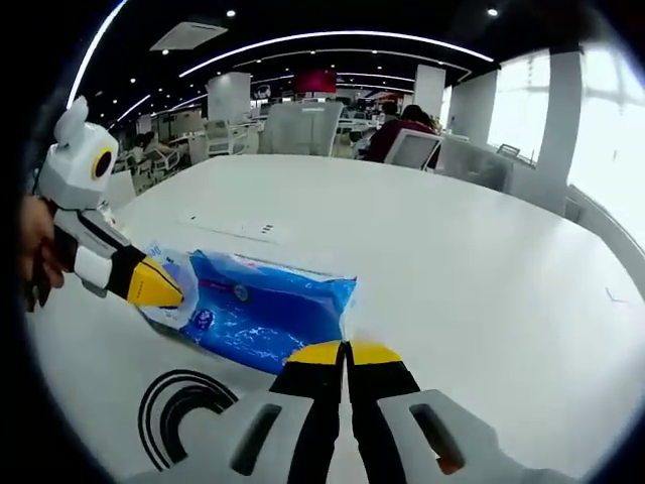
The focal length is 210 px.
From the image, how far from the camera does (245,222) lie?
39.2 centimetres

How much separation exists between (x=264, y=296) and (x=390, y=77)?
662.9cm

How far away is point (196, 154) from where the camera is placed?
3060 millimetres

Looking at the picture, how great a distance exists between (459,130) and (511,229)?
5.255 metres

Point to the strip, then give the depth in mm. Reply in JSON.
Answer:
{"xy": [238, 227], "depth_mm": 376}

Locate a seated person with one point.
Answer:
(403, 126)

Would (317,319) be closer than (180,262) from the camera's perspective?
Yes

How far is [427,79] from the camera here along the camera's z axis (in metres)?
3.918

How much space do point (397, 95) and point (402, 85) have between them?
0.386 metres

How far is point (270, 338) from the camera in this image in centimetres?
13.3

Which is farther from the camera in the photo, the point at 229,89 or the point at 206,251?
the point at 229,89

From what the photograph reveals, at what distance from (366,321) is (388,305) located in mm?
39

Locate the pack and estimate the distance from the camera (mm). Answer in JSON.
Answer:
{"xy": [267, 313], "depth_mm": 140}

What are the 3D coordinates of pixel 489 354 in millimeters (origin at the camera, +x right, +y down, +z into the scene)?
(180, 131, 189)

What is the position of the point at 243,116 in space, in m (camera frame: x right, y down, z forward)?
(-2.224, -2.958, 3.788)

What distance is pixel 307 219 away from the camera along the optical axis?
0.411 metres

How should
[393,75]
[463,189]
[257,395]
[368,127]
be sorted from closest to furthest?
1. [257,395]
2. [463,189]
3. [368,127]
4. [393,75]

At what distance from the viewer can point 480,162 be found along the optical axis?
945 millimetres

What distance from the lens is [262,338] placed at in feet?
0.435

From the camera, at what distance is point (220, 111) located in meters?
3.521
